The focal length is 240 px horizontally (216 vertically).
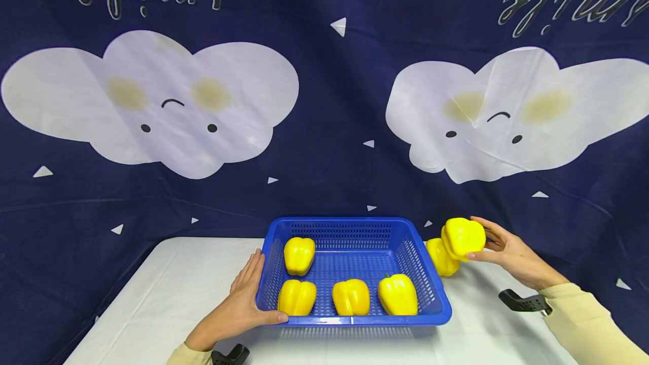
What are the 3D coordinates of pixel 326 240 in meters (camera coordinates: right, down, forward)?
(0.008, 0.166, 0.621)

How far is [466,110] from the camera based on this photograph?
0.421 meters

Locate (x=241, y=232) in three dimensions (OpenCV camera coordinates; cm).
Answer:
(-22.8, 15.4, 66.5)

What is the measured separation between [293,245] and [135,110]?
433 millimetres

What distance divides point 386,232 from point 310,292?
9.82 inches

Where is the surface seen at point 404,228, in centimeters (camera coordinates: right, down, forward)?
(19.9, 12.1, 57.9)

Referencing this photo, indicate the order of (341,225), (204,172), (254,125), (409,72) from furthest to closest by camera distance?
(341,225), (204,172), (254,125), (409,72)

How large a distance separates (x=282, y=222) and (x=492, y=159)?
0.478m

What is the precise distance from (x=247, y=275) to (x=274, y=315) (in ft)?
0.342

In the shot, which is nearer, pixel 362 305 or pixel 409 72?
pixel 409 72

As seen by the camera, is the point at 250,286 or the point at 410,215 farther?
the point at 410,215

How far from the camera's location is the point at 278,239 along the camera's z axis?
1.861 feet

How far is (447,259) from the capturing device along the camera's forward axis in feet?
1.797

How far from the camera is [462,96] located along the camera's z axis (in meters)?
0.408

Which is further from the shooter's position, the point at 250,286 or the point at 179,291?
the point at 179,291

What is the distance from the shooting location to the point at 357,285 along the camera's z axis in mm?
472

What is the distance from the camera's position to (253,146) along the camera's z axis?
0.475 meters

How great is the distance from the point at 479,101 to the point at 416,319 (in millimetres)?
421

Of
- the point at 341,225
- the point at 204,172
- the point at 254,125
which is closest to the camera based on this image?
the point at 254,125

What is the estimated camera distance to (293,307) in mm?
447

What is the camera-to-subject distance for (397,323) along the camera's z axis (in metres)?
0.387

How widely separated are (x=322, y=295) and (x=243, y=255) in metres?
0.241

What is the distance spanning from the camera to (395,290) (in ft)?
1.546
